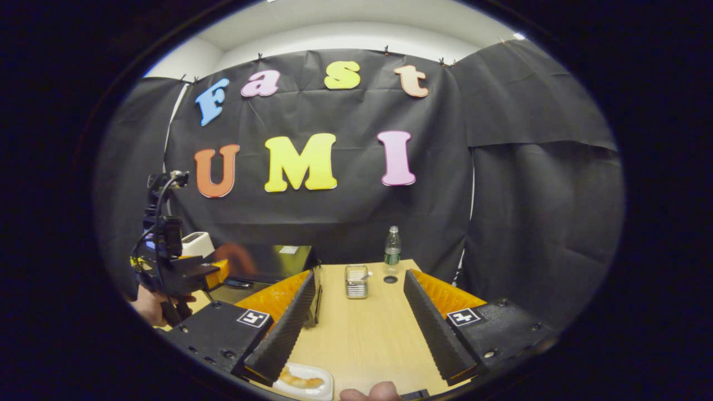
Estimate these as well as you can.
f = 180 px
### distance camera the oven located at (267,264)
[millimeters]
399 mm

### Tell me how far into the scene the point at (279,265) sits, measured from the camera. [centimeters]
40.4 cm

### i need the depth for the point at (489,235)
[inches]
28.4 in

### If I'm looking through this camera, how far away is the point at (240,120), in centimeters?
67.6 cm

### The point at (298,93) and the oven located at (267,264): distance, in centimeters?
88.2 cm

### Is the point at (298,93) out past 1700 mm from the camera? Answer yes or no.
No

